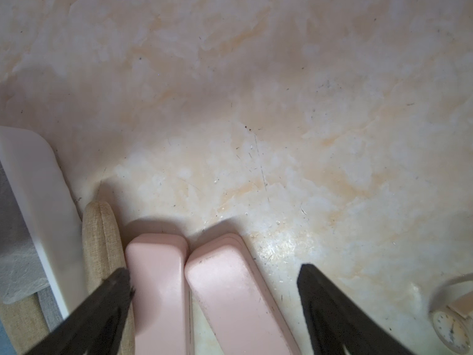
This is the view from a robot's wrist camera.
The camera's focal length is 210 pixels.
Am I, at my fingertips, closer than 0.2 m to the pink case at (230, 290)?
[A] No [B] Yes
[B] Yes
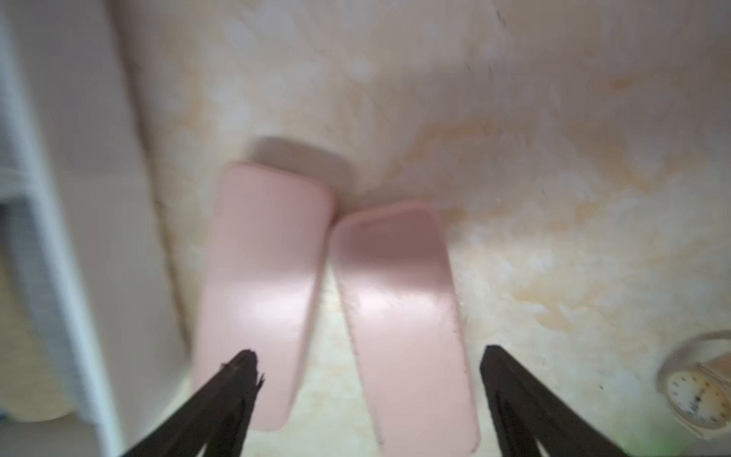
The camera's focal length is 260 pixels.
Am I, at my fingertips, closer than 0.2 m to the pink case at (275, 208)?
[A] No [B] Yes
[B] Yes
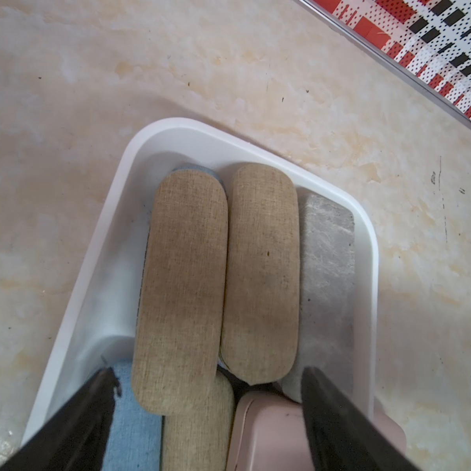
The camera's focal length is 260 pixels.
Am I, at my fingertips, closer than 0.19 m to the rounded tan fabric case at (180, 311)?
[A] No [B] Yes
[B] Yes
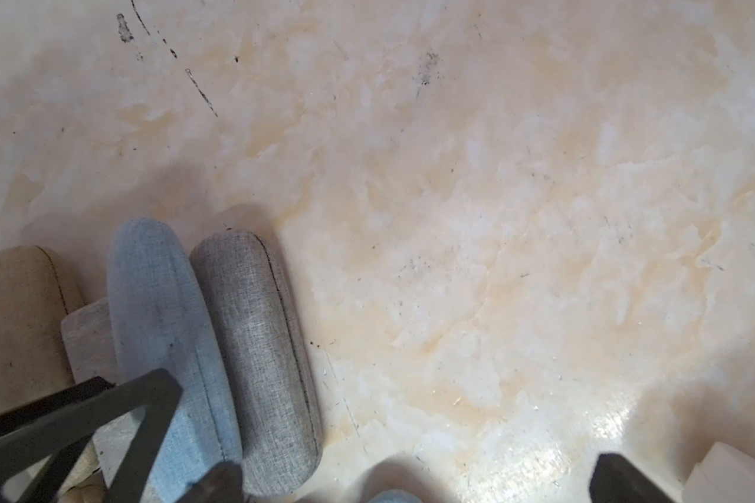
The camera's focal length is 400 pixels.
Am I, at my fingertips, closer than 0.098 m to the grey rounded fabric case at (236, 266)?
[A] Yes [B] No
[B] No
